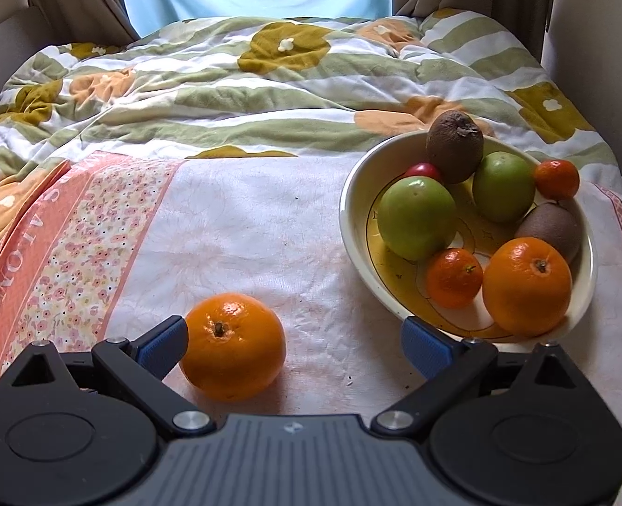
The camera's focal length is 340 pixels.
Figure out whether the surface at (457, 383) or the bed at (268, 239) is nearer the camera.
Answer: surface at (457, 383)
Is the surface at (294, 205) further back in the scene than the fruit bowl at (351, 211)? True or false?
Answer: True
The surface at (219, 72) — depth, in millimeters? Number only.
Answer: 783
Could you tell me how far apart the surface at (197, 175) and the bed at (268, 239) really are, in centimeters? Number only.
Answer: 11.0
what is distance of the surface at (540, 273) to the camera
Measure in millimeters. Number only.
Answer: 158
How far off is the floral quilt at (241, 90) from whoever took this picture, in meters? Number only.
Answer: 0.707
